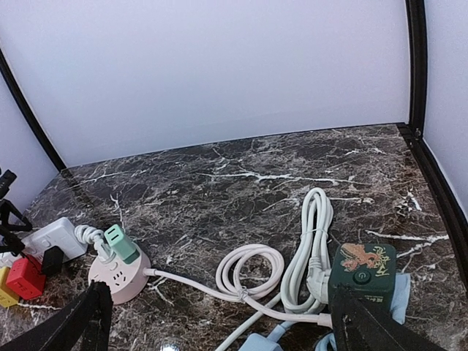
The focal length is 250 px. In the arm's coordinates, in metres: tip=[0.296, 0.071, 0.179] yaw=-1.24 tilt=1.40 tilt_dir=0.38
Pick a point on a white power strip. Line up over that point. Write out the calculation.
White power strip: pixel (59, 233)
Going straight down, the gripper lands: below the picture
Gap right in the picture ≈ -0.339 m
Gap up in the picture ≈ 0.190 m
Picture right, in the arm's axes = (cos(yaw), sin(yaw)) = (cos(-1.24), sin(-1.24)) = (0.325, -0.946)
Picture up, in the arm's axes = (-sin(yaw), cos(yaw)) = (0.946, 0.325)
Move = gap right * picture right + gap up * picture up = -0.339 * (0.325, -0.946) + 0.190 * (0.946, 0.325) = (0.070, 0.382) m
Target = tip + move = (0.296, 0.071) + (0.070, 0.382) = (0.366, 0.453) m
Distance to move = sqrt(0.070^2 + 0.382^2) = 0.388 m
Lined up before the move (within 0.02 m)? 0.388 >= 0.02, so no
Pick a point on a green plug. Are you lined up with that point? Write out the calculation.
Green plug: pixel (126, 248)
Going straight down, the gripper lands: below the picture
Gap right in the picture ≈ -0.182 m
Gap up in the picture ≈ 0.152 m
Picture right, in the arm's axes = (cos(yaw), sin(yaw)) = (cos(-1.24), sin(-1.24)) = (0.325, -0.946)
Picture up, in the arm's axes = (-sin(yaw), cos(yaw)) = (0.946, 0.325)
Move = gap right * picture right + gap up * picture up = -0.182 * (0.325, -0.946) + 0.152 * (0.946, 0.325) = (0.085, 0.222) m
Target = tip + move = (0.296, 0.071) + (0.085, 0.222) = (0.381, 0.293) m
Distance to move = sqrt(0.085^2 + 0.222^2) = 0.238 m
Lined up (within 0.02 m)? 0.238 >= 0.02, so no
